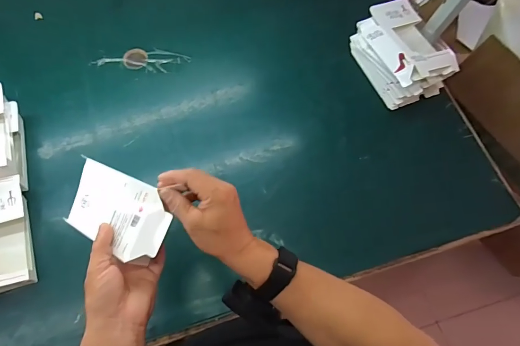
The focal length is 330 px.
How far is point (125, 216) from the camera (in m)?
0.424
